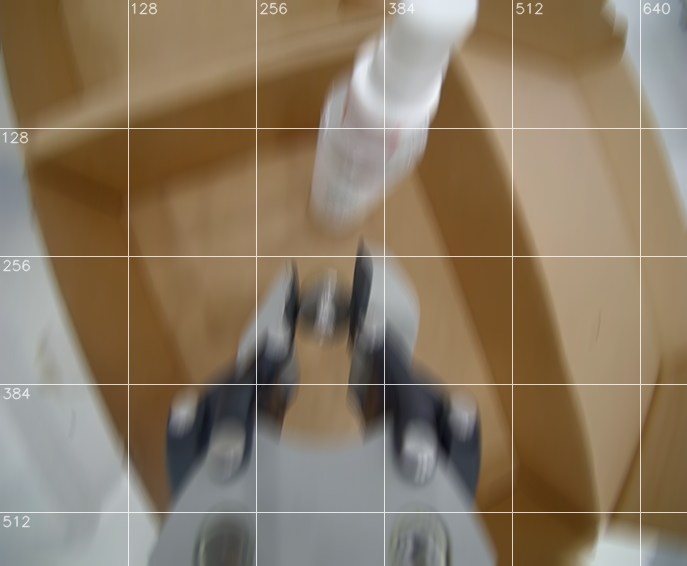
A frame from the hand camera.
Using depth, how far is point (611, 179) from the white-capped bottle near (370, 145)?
about 28.9 centimetres

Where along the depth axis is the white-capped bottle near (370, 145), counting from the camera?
about 8.2 centimetres

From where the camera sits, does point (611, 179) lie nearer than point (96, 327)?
no

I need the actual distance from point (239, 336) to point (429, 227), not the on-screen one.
about 15.8 centimetres

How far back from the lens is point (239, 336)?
about 17.5 centimetres

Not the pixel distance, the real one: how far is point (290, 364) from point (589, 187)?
about 25.4 centimetres

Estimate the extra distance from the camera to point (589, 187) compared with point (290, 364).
about 9.5 centimetres

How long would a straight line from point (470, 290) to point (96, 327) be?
about 22.0 centimetres

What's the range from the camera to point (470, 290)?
about 18.1 centimetres

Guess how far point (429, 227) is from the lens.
about 19.2 centimetres

